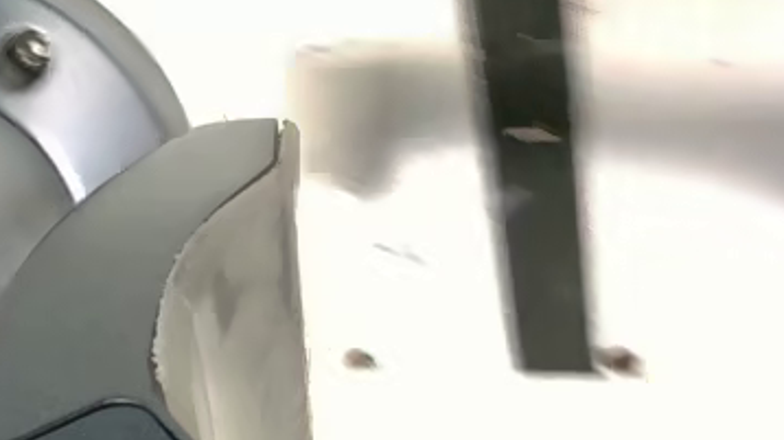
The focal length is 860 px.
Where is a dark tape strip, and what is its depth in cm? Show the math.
Position in the image: (515, 33)
Edge pixels: (466, 34), (564, 26)
Size in the image = √((564 − 466)² + (34 − 26)²) = 98 px
Actual size ≈ 1.9 cm
Distance = focal length × actual size ÷ size in the image = 860 × 1.9 ÷ 98 = 16.7 cm
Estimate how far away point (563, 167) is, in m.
0.18
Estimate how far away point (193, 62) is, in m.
0.19
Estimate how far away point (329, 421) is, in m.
0.25
